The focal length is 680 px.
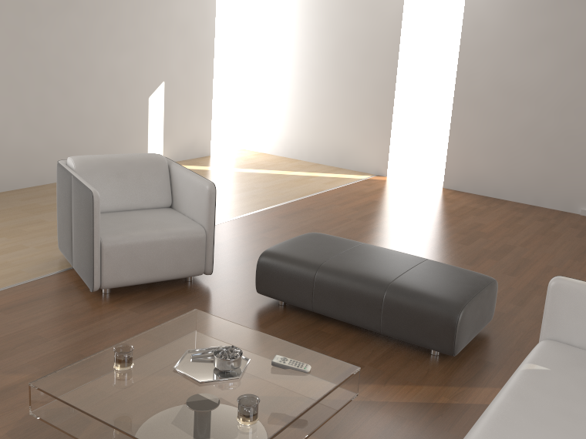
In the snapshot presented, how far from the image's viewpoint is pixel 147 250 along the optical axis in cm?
413

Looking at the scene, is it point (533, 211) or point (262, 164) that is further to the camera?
point (262, 164)

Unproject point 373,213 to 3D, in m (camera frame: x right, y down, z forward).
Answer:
(0.75, -0.05, 6.35)

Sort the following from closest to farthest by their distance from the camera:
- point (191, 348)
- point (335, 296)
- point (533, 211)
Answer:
point (191, 348) → point (335, 296) → point (533, 211)

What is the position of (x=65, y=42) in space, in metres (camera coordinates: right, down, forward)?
(-2.13, -1.66, 6.45)

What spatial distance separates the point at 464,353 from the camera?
3.67 metres

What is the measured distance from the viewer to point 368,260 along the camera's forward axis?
3.97 meters

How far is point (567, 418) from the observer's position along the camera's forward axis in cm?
239

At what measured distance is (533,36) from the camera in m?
6.73

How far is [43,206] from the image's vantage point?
231 inches

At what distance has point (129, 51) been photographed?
7.10 meters

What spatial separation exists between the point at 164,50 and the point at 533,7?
12.8 ft

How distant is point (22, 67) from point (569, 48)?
16.9 feet

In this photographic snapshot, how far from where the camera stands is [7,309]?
12.8 ft

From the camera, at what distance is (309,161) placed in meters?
8.55

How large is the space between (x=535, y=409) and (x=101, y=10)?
18.9 feet

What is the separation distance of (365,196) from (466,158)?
1.30m

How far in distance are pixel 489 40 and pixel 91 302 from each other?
4.95m

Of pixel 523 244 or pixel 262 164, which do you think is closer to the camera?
pixel 523 244

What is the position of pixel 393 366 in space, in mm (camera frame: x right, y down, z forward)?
(513, 747, 3496)

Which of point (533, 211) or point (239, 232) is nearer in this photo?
point (239, 232)

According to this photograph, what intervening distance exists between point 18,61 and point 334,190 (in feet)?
10.6

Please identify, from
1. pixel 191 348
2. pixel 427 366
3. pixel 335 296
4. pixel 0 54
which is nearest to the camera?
pixel 191 348
